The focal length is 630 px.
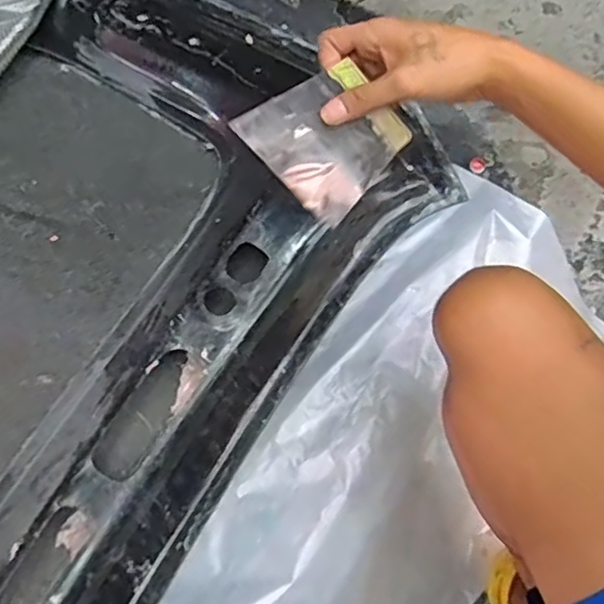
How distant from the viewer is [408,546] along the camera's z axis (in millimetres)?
699

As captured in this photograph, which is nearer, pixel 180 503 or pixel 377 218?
pixel 180 503

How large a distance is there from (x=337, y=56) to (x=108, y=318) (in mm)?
403

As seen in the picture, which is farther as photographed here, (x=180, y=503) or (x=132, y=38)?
(x=132, y=38)

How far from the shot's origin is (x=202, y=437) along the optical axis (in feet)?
2.108

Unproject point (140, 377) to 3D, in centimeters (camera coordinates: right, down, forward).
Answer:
(-15.1, 6.9, 64.3)

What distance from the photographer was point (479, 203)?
0.747m

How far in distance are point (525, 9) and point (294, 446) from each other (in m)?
1.034

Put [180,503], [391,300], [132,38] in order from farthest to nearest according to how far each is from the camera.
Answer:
[132,38]
[391,300]
[180,503]

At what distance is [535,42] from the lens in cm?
115.8

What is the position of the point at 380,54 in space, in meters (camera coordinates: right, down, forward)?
(0.058, -0.182, 0.442)

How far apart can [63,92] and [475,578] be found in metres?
0.765

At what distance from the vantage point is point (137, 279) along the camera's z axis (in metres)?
0.731

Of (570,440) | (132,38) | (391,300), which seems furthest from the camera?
(132,38)

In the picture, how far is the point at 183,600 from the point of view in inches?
23.73

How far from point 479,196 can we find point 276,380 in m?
0.330

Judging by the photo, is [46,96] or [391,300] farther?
[46,96]

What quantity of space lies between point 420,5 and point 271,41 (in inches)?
24.25

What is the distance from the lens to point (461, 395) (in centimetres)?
50.2

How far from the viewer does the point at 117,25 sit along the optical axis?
78.5 cm

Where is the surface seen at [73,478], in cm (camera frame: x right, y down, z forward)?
(-19.6, 15.1, 60.4)

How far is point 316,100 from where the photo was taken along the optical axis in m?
0.457

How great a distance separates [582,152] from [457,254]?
0.987 ft
